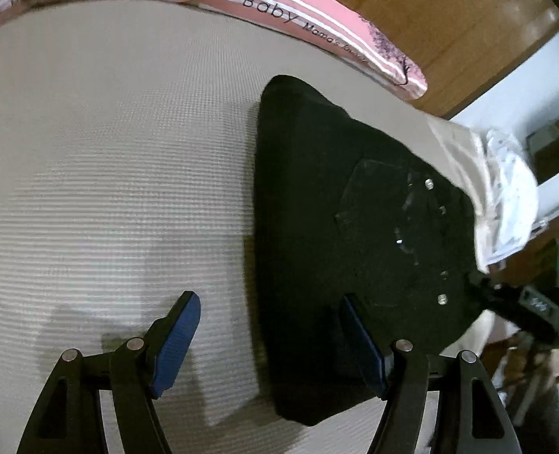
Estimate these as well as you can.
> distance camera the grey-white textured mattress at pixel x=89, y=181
4.5 inches
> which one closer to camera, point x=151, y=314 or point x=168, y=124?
Point x=151, y=314
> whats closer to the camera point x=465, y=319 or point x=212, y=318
Point x=212, y=318
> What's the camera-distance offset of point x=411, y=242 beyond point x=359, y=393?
2.9 inches
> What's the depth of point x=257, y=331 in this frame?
5.1 inches
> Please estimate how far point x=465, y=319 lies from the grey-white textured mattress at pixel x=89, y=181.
13.3 inches
